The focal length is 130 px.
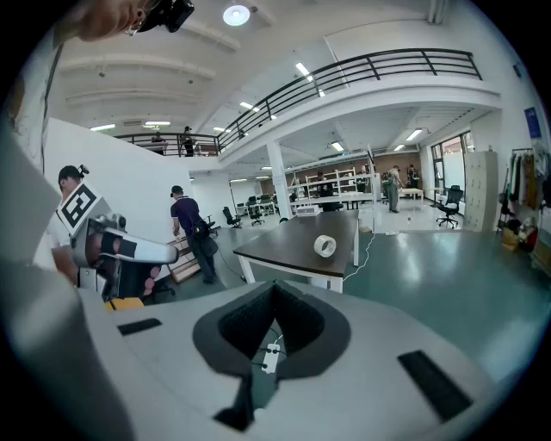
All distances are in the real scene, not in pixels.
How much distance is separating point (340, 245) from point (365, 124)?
4.450 m

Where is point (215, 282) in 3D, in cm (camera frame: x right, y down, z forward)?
(-104.9, 113.1, 204.5)

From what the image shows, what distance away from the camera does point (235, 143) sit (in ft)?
12.905

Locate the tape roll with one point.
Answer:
(325,245)

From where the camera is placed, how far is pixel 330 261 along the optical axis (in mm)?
642

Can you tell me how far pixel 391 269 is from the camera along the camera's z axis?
1.405m

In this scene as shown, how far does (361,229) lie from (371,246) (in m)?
0.856

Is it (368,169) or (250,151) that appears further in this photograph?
(250,151)

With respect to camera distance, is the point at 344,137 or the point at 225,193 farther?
the point at 225,193

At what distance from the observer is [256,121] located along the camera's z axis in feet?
12.412

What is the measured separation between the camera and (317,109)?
2.346 metres

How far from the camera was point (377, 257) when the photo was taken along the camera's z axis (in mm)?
1742

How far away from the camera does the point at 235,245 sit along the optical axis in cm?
370.1

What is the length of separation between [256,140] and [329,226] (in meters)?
3.530

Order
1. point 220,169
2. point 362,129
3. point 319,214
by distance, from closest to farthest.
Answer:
point 319,214 < point 362,129 < point 220,169

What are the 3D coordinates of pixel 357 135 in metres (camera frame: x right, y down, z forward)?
(3.019, -3.048, 3.798)

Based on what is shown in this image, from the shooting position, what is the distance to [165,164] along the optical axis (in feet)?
7.004

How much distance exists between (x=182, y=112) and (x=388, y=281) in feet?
27.055
